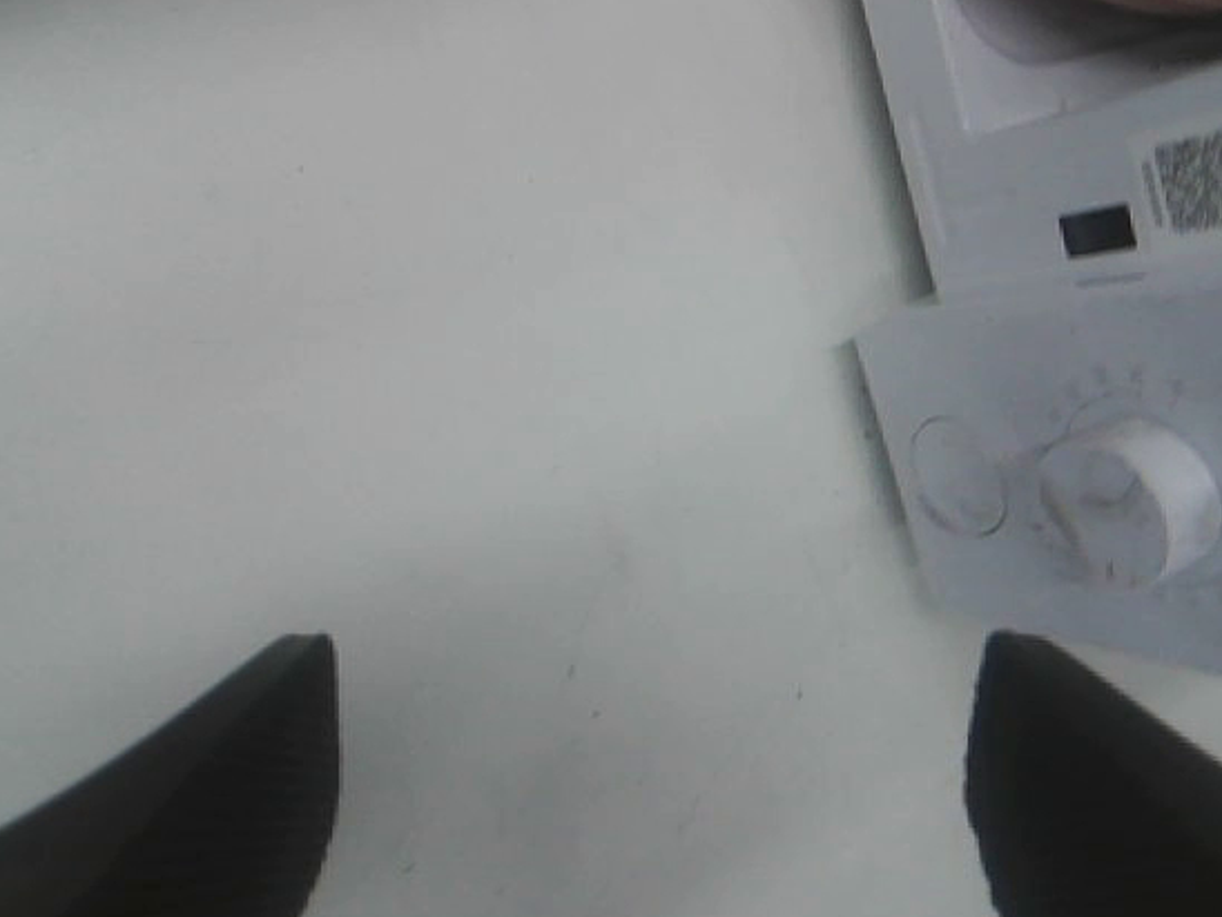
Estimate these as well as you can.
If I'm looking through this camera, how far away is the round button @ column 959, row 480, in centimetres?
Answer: about 31.7 cm
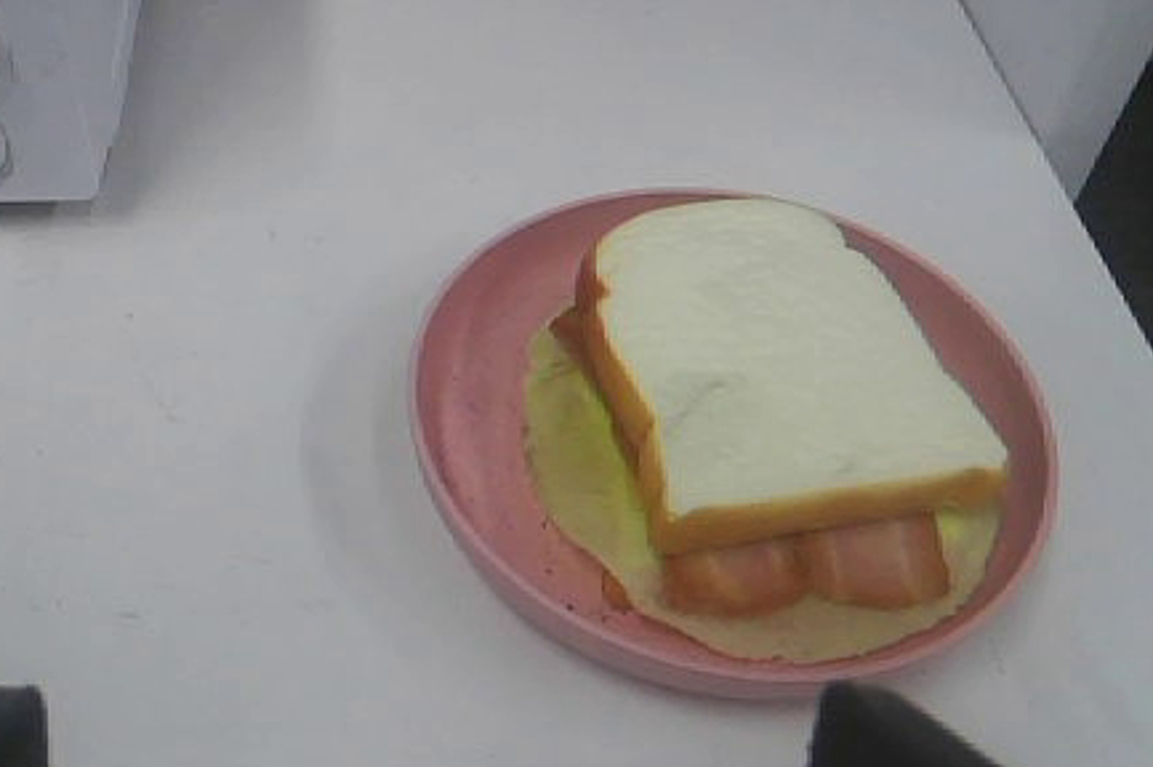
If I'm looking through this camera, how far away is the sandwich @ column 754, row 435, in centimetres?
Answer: about 39.8 cm
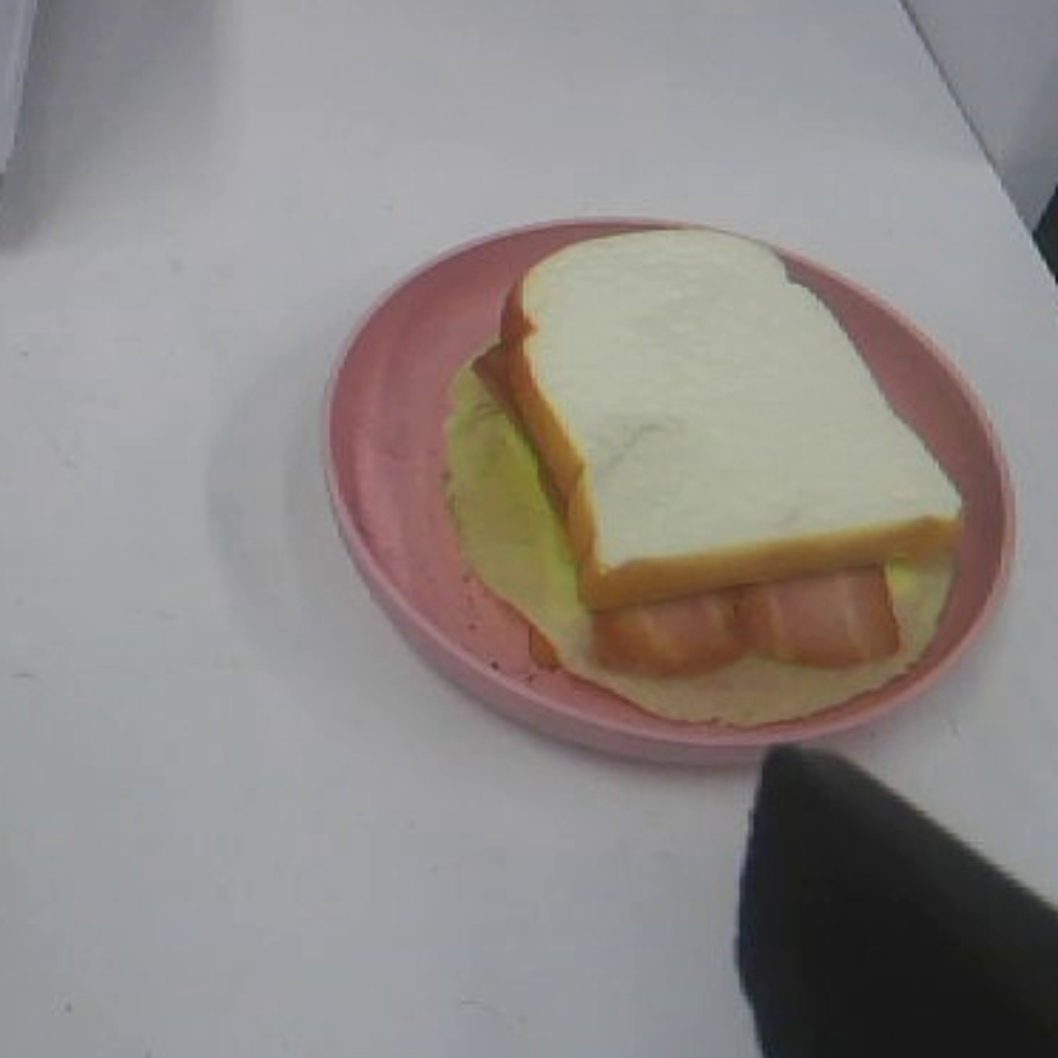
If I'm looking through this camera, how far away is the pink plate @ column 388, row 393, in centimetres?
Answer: about 46.8 cm
